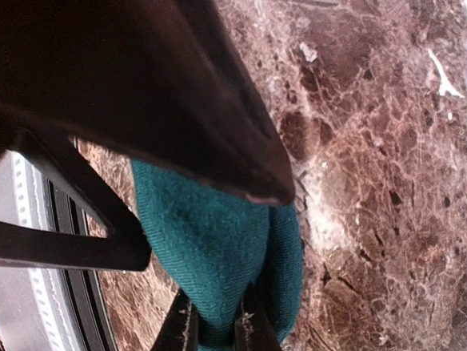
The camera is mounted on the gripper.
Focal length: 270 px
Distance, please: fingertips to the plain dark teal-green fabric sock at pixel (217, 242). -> 23 mm
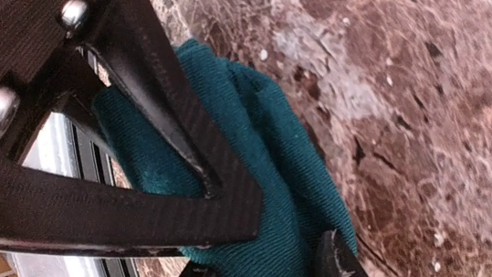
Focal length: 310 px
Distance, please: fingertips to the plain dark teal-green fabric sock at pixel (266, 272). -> 10 mm
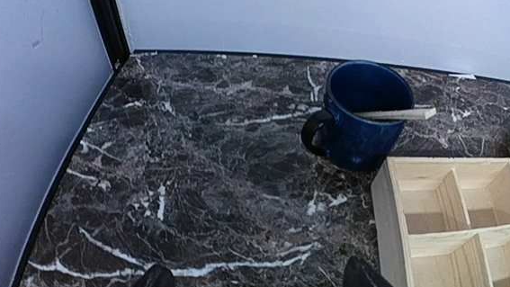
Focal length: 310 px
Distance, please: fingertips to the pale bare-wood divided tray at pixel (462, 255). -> 243 mm
